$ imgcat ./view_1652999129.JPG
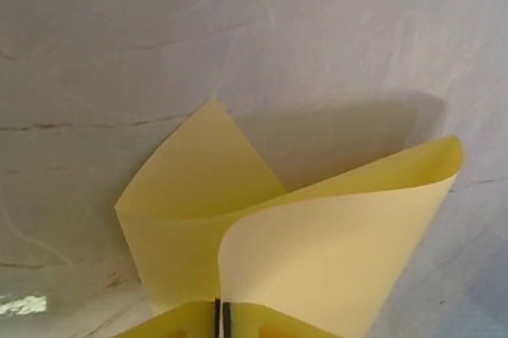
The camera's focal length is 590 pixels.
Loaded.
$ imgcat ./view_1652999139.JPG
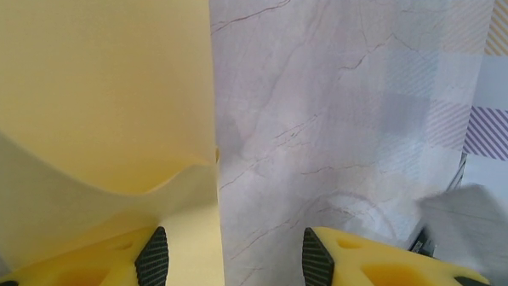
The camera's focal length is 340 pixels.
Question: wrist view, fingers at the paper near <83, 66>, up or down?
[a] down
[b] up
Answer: [b] up

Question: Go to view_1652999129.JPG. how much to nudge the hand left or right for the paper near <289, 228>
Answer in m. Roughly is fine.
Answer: right by 0.01 m

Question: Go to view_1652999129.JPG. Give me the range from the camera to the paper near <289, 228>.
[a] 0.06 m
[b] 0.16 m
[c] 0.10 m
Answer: [c] 0.10 m

